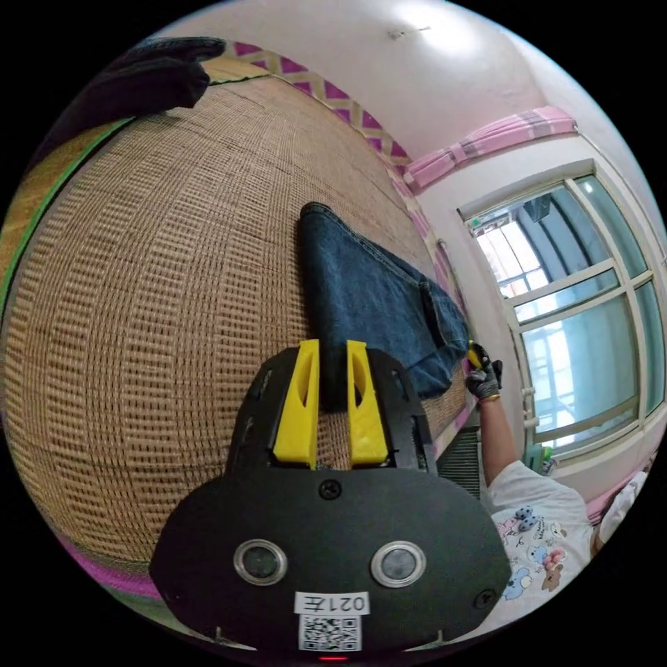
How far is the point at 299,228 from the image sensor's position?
211 mm

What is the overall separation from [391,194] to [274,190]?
2.279ft

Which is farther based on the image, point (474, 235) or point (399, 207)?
point (474, 235)

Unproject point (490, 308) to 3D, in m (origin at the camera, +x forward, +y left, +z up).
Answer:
(1.043, -1.011, 0.208)

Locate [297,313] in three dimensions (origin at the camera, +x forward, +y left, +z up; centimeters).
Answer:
(18.1, 3.8, 2.6)

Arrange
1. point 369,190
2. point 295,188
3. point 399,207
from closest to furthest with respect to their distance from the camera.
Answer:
1. point 295,188
2. point 369,190
3. point 399,207

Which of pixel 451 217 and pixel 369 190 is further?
pixel 451 217

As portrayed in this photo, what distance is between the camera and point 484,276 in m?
1.060

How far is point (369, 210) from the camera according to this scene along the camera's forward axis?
40.4cm

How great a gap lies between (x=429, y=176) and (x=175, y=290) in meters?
1.931

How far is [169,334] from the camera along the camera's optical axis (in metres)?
0.101

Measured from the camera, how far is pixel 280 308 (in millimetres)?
170

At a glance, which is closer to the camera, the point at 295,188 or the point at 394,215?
the point at 295,188

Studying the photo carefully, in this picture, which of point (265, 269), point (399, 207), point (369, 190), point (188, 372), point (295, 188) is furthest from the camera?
point (399, 207)

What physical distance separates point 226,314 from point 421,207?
1821 millimetres

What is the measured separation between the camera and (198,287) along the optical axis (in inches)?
4.77

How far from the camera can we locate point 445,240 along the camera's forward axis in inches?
48.26

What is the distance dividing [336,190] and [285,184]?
0.143 metres

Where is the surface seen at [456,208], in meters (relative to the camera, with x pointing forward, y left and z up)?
(1.138, -0.918, 1.015)

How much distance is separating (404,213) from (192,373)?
867mm

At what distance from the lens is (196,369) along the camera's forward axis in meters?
0.111

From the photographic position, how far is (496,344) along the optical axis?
39.95 inches

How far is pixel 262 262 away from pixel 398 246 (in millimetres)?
403
